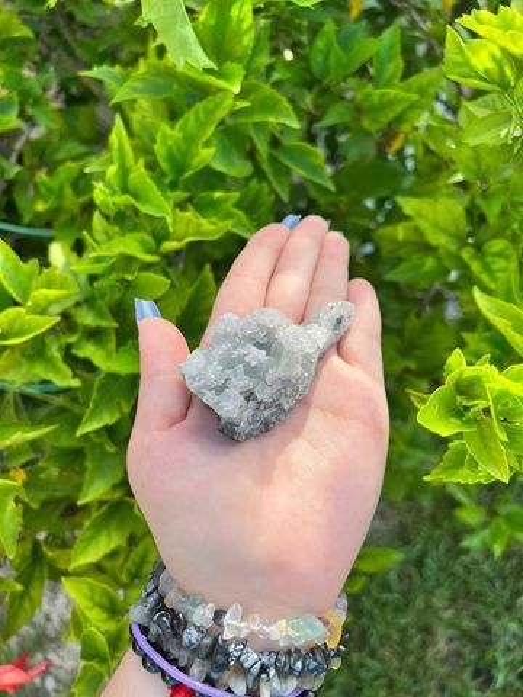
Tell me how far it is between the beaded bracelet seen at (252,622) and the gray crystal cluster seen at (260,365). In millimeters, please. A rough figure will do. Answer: 86 mm
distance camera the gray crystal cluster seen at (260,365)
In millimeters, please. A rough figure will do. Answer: 422 mm
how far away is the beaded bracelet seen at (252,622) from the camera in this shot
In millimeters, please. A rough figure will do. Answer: 414 mm
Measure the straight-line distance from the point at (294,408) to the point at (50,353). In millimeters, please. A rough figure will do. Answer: 96 mm
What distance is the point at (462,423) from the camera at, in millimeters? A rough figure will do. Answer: 395 mm
